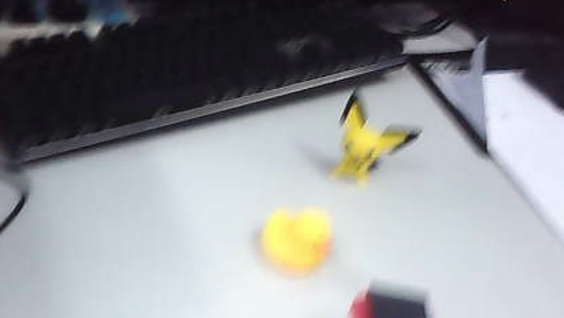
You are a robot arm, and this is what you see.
Question: Range to the yellow duck? In mm, please. A rough figure will do. Just the number.
Answer: 437

Question: Across, is the yellow duck bigger than 99 mm? Write 1 for yes and 0 for no.
Answer: 0

